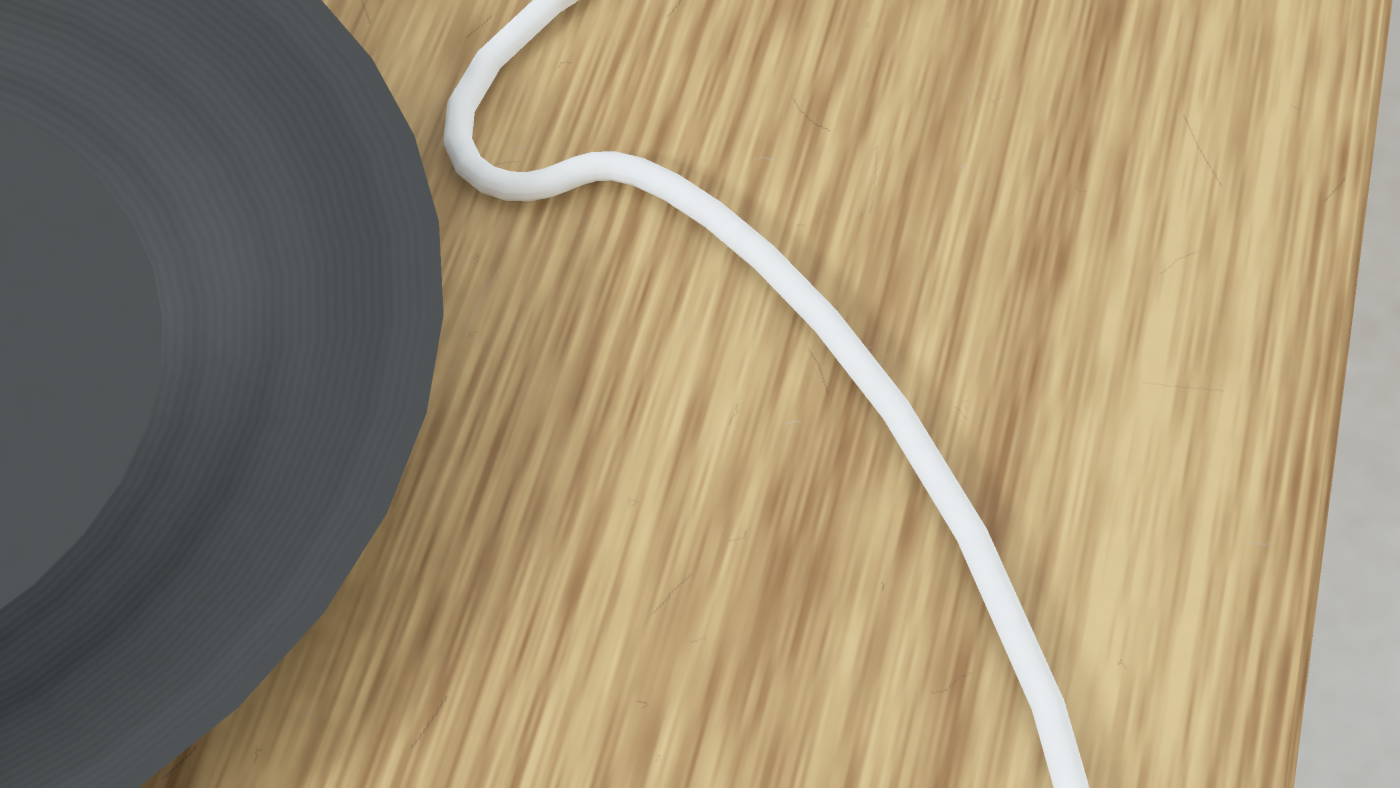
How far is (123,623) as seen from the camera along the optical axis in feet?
1.482

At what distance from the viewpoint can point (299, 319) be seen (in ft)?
1.603

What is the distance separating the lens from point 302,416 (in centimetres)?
47.4

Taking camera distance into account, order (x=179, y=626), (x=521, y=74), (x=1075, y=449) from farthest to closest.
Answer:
(x=521, y=74)
(x=1075, y=449)
(x=179, y=626)

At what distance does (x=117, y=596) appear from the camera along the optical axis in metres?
0.457

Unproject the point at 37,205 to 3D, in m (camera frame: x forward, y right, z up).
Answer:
(0.515, -0.128, 0.037)

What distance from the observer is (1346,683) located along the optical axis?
1225 mm

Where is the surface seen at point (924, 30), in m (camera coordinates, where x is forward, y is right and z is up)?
(0.552, 0.047, 0.076)

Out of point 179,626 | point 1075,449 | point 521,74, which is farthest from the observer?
point 521,74

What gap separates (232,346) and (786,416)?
0.103m

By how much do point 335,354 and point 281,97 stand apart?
2.52 inches

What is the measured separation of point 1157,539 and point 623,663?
0.099 metres

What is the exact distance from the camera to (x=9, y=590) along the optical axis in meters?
0.463

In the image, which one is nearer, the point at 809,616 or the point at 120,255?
the point at 809,616

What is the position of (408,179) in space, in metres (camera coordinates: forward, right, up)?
(0.498, -0.055, 0.040)

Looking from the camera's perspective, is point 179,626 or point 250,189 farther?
point 250,189

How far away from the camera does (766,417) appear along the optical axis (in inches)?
19.41

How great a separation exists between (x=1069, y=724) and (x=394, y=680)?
116 mm

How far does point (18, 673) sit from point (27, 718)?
1.2 centimetres

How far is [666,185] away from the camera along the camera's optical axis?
1.703ft

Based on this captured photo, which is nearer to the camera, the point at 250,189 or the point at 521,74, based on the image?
the point at 250,189

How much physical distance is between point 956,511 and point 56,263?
0.178 m

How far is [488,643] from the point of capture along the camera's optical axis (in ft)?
1.520
